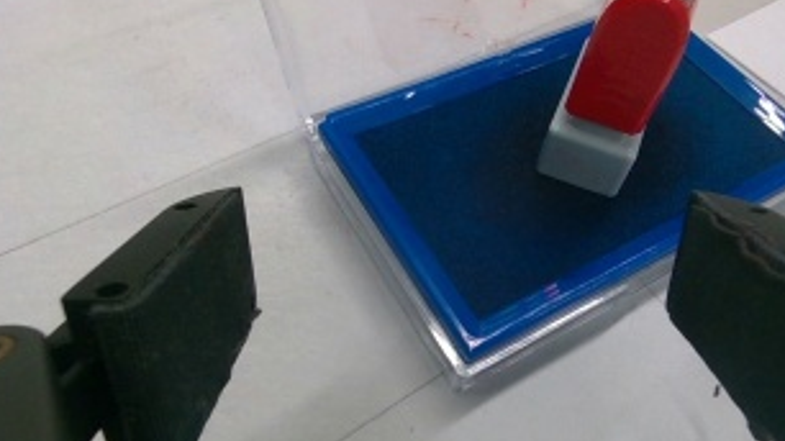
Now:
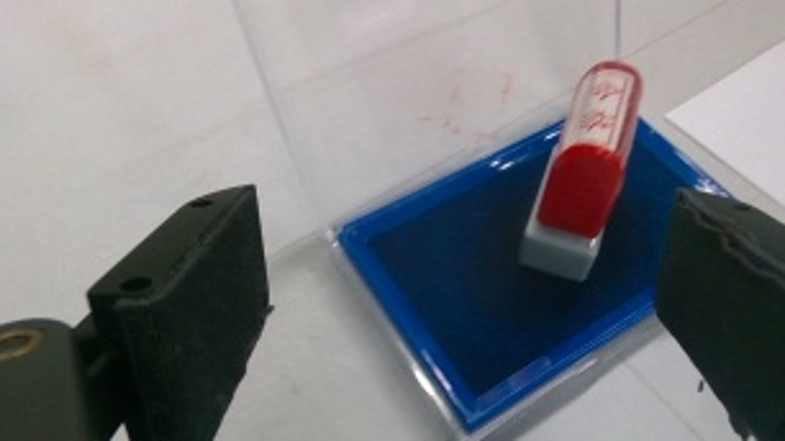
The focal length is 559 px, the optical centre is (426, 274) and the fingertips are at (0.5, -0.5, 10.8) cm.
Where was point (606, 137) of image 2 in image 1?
out of view
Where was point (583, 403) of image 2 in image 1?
[611, 339]
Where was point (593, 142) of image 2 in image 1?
out of view
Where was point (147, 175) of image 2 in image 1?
[98, 56]
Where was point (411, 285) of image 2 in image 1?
[406, 188]
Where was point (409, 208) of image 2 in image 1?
[408, 103]
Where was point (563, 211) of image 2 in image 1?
[600, 93]
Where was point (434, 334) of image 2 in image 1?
[431, 246]
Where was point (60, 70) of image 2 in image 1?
out of view
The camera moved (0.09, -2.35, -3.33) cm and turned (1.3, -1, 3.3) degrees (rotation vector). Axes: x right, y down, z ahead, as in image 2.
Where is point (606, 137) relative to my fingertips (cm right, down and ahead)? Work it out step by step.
In image 1: out of view, so can't triangulate
Depth by eye ≈ 14.5 cm
Right of the camera = (x - centre x) * depth / focal length = (606 - 426) * 14.5 / 559 = 4.7 cm
Down from the camera = (y - centre y) * depth / focal length = (137 - 274) * 14.5 / 559 = -3.6 cm
From the fingertips = (right, down, depth) - fingertips = (4.7, -3.6, 14.5) - (0.5, -0.5, 10.8) = (4.2, -3.1, 3.7) cm
Between the fingers? no
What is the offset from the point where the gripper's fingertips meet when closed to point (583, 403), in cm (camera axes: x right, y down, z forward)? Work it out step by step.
In image 1: (611, 339)
Lens distortion: small
Corrected for the turn = (611, 339) rotated by (-1.3, 1, -3.3) degrees = (626, 341)
Disparity in y = 341 - 403 = -62 px
Pixels from centre = 341 - 274 = 67 px
Depth = (focal length * move down - pixels from centre * move ahead) / disparity = (559 * (-2.35) - 67 * (-3.33)) / (-62) = (-1313.65 - (-223.11)) / (-62) = -1090.54 / (-62) = 17.6 cm
Right of the camera = (x - centre x) * depth / focal length = (583 - 426) * 17.6 / 559 = 4.9 cm
Down from the camera = (y - centre y) * depth / focal length = (403 - 274) * 17.6 / 559 = 4.1 cm
From the fingertips = (right, down, depth) - fingertips = (4.9, 4.1, 17.6) - (0.5, -0.5, 10.8) = (4.4, 4.6, 6.8) cm
Between the fingers? no
